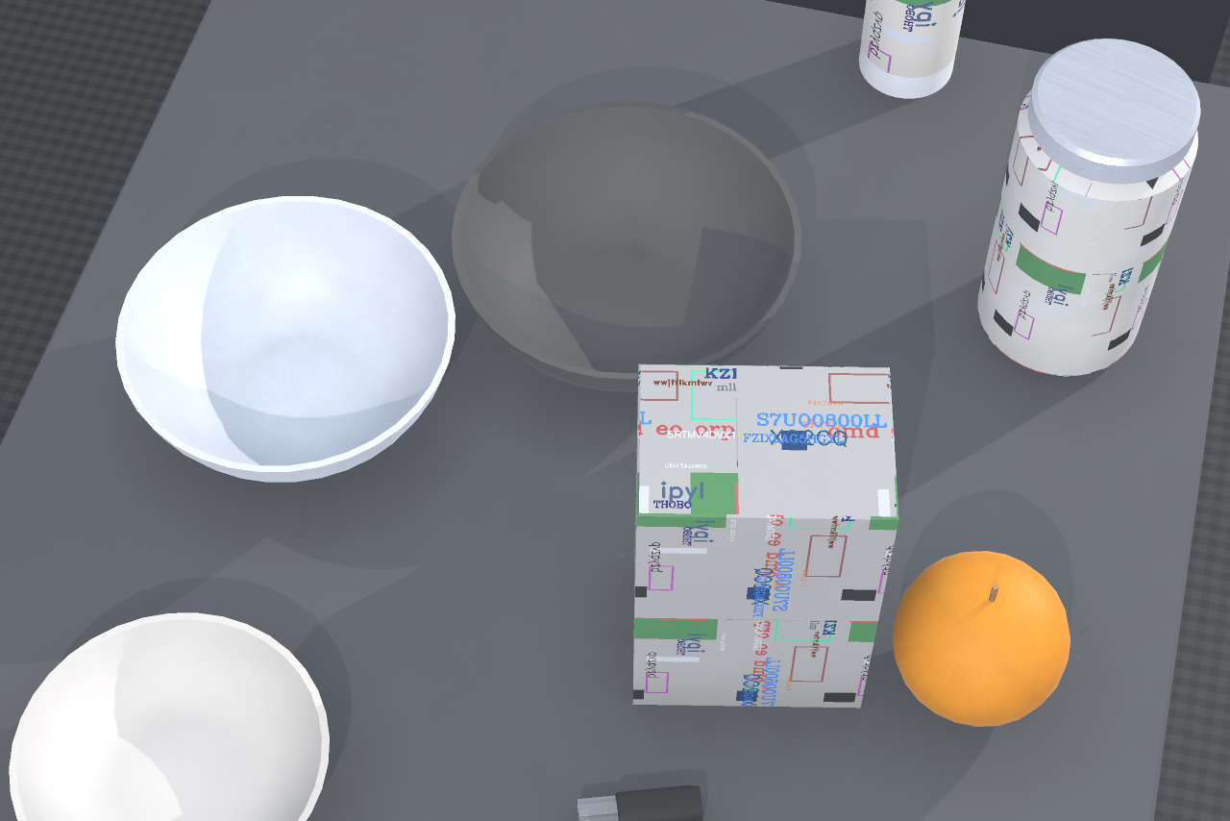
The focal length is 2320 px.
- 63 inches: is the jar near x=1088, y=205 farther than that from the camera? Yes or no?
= no
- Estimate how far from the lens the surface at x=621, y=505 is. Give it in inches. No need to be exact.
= 39
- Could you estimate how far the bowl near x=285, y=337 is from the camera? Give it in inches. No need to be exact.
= 40
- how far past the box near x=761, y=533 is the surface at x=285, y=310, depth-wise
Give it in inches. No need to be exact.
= 8
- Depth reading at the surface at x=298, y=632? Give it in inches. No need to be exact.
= 37
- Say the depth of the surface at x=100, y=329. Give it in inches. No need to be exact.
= 41
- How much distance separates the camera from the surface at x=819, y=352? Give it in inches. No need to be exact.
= 40
